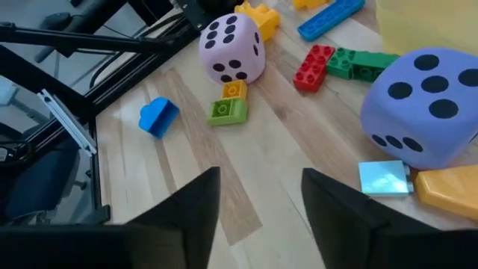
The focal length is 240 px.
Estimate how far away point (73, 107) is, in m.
0.504
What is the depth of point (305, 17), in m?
0.401
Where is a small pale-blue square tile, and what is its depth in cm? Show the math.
Position in the image: (385, 178)
Endpoints: (385, 160), (387, 197)
Span in the image = √((387 − 385)² + (197 − 160)²) = 37 px
True span ≈ 3.5 cm
Depth = focal length × true span / span in the image = 240 × 3.5 / 37 = 22.7 cm
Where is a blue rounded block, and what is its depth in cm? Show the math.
Position in the image: (157, 117)
Endpoints: (145, 131), (168, 98)
Span in the image = √((168 − 145)² + (131 − 98)²) = 40 px
True span ≈ 6.5 cm
Depth = focal length × true span / span in the image = 240 × 6.5 / 40 = 39.0 cm
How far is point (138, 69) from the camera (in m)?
0.518
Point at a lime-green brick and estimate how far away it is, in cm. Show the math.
Position in the image: (229, 111)
Endpoints: (210, 113), (246, 110)
Span in the image = √((246 − 210)² + (113 − 110)²) = 36 px
True span ≈ 5.4 cm
Depth = focal length × true span / span in the image = 240 × 5.4 / 36 = 36.0 cm
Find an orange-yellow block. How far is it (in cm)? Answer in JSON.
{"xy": [449, 187], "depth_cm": 19.5}
